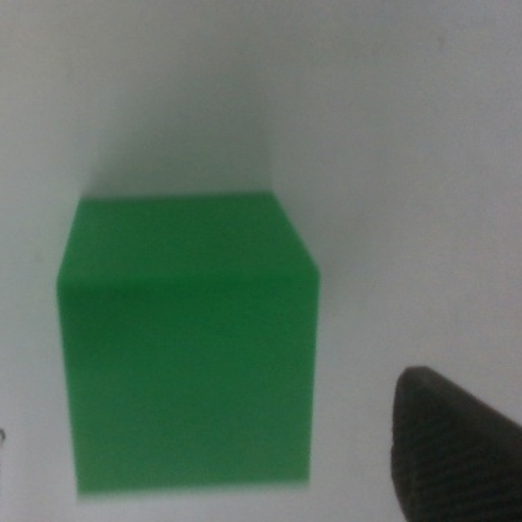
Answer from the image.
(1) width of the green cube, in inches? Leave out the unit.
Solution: 1.9
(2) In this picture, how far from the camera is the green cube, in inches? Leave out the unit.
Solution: 4.6
